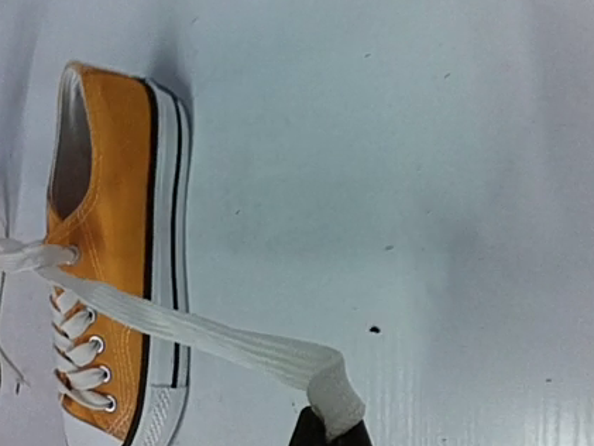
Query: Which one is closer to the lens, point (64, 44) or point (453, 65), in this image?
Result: Point (453, 65).
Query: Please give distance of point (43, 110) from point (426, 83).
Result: 14.3 inches.
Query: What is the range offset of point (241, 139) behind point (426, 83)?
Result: 2.3 inches.
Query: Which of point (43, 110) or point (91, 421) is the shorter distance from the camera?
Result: Point (91, 421).
